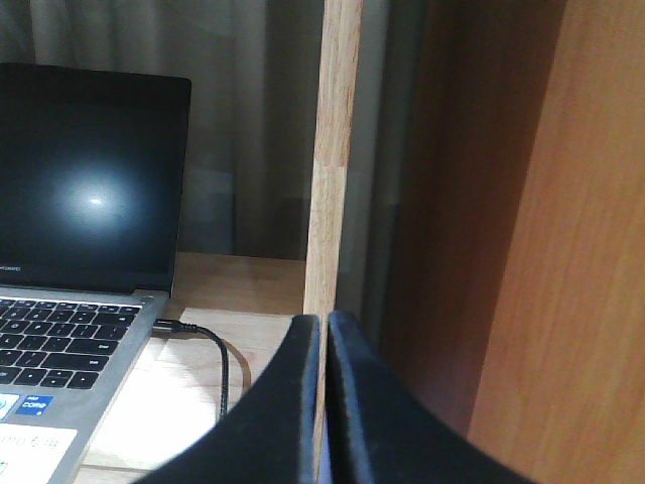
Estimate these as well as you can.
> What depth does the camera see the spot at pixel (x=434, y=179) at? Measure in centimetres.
62.6 centimetres.
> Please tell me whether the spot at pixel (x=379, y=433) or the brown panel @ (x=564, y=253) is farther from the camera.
The brown panel @ (x=564, y=253).
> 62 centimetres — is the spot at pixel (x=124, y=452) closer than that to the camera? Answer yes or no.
Yes.
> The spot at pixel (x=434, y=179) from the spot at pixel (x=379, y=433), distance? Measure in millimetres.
578 millimetres.
